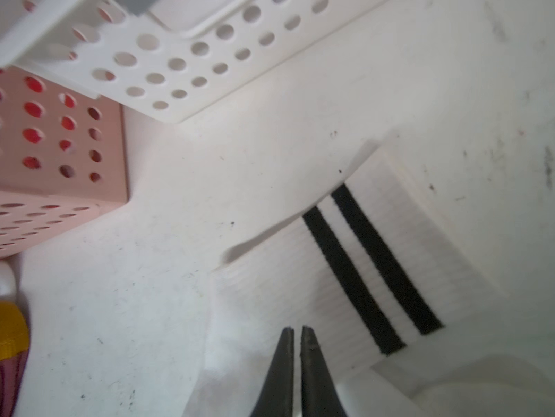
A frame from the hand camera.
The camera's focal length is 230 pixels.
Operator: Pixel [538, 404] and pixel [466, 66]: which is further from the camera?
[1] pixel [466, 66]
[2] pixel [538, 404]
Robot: [1]
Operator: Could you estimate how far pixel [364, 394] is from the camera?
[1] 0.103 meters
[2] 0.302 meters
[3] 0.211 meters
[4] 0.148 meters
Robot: [1]
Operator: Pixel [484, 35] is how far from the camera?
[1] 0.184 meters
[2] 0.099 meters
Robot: [2]
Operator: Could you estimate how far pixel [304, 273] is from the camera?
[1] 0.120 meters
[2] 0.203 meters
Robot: [1]
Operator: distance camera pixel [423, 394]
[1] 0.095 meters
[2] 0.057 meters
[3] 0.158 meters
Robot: [1]
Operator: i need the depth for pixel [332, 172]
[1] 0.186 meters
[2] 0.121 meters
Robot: [2]
